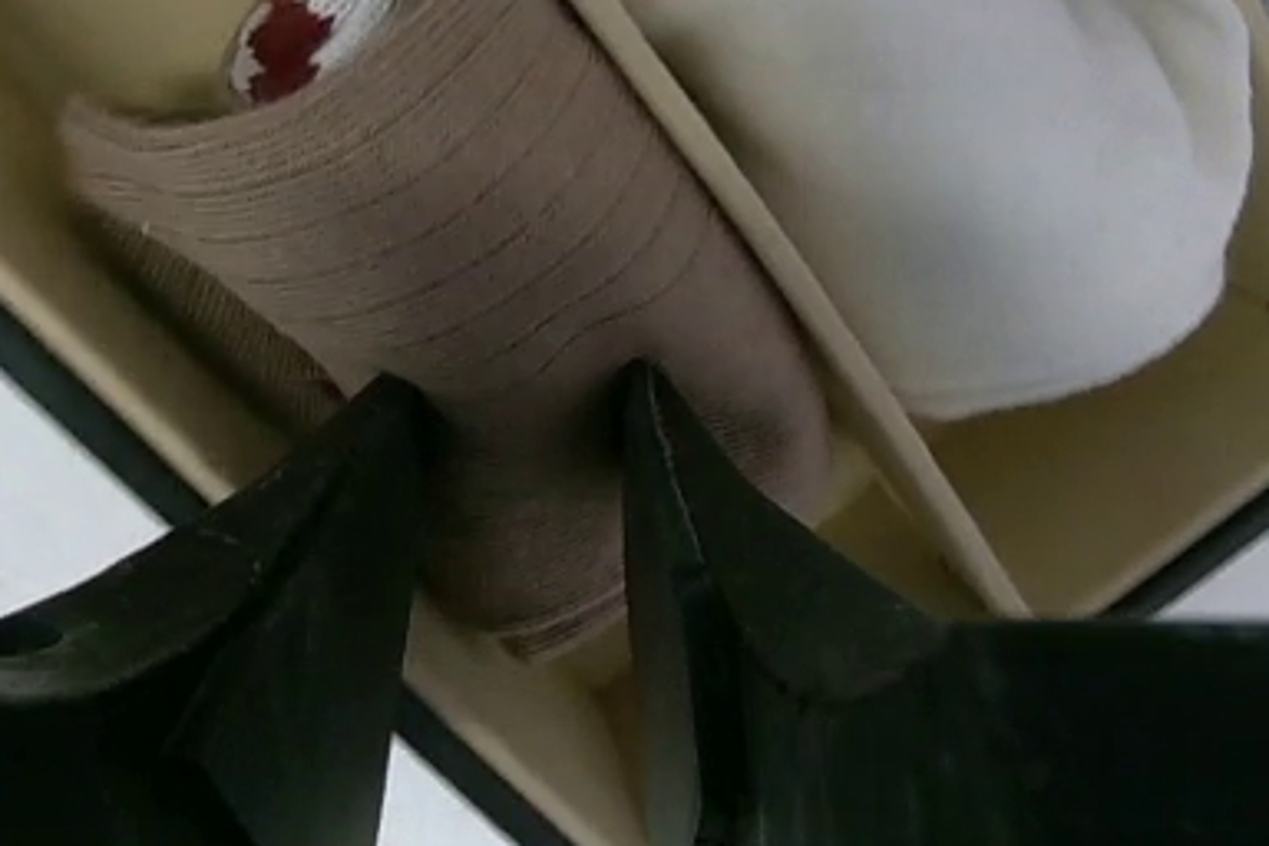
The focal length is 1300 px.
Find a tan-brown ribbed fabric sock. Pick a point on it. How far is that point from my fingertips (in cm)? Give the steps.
Where the fingertips would meet: pixel (519, 403), depth ≈ 14.9 cm
Tan-brown ribbed fabric sock: pixel (461, 216), depth ≈ 11.8 cm
Ahead = object depth − fingertip depth = 11.8 − 14.9 = -3.1 cm
Right of the fingertips ≈ -0.4 cm
Down from the fingertips ≈ -2.1 cm
Total distance = √(ahead² + right² + down²) = √((-3.1)² + (-0.4)² + (-2.1)²) = 3.8 cm
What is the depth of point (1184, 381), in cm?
17.7
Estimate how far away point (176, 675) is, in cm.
6.6
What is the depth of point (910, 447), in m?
0.151
